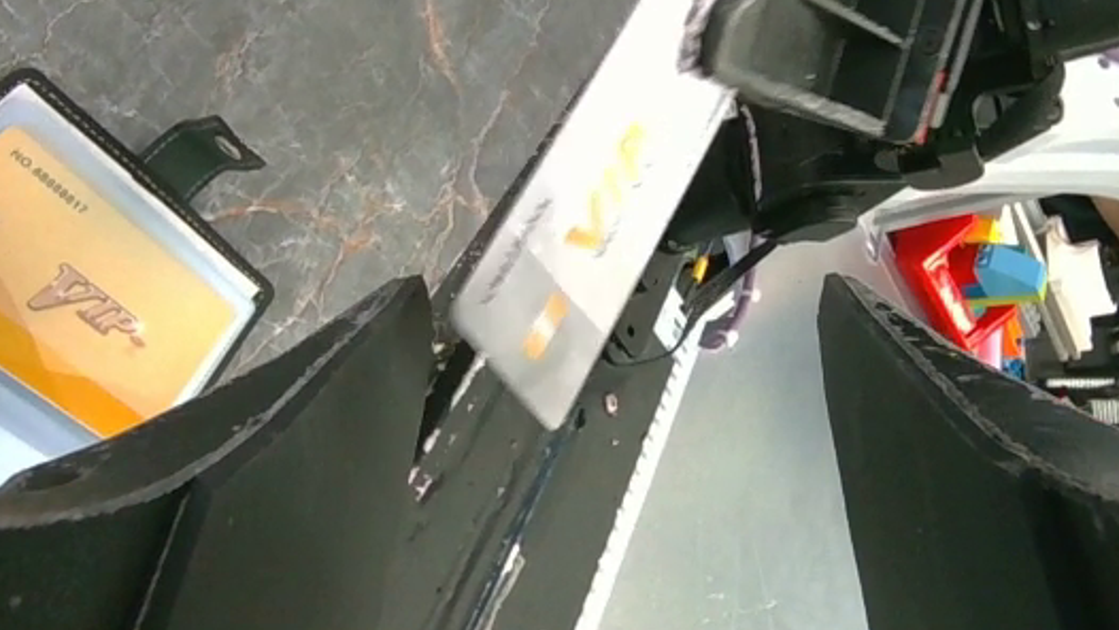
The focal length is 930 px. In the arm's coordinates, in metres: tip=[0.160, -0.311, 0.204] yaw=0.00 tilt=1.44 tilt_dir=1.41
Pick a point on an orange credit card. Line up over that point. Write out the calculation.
Orange credit card: at (15, 260)
Where the gripper would land: (556, 316)
Offset right in the picture ~ -0.030 m
Offset up in the picture ~ 0.044 m
Picture right, in the arm's axes = (cos(yaw), sin(yaw)) = (cos(0.00), sin(0.00)) = (1.000, 0.000)
Picture up, in the arm's axes = (-sin(yaw), cos(yaw)) = (0.000, 1.000)
Move = offset right * picture right + offset up * picture up = -0.030 * (1.000, 0.000) + 0.044 * (0.000, 1.000) = (-0.030, 0.044) m
Target = tip + move = (0.160, -0.311) + (-0.030, 0.044) = (0.130, -0.267) m
Length of the move = sqrt((-0.030)**2 + 0.044**2) = 0.053 m
Lined up already (within 0.02 m)? 0.053 >= 0.02, so no
